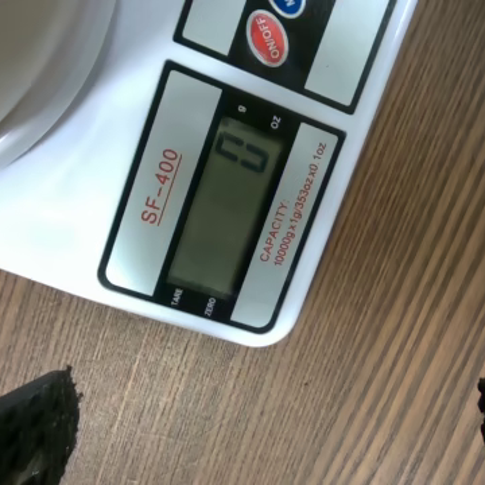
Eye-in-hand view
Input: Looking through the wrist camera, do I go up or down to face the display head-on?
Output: up
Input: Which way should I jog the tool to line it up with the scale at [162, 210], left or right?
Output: left
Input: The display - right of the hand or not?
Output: no
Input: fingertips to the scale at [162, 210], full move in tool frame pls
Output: left by 3.7 cm, then up by 2.5 cm, then forward by 4.8 cm
